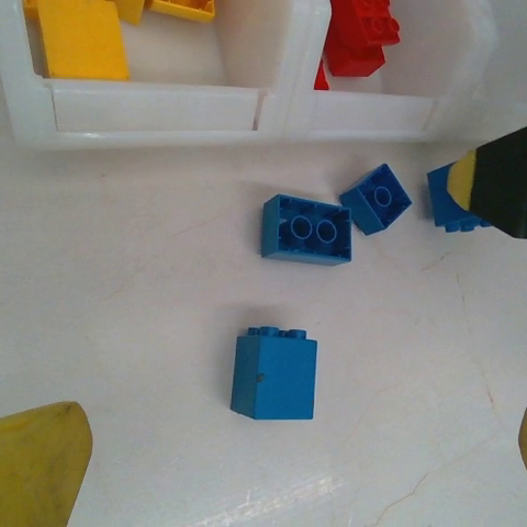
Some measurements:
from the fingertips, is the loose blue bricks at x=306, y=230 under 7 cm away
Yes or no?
No.
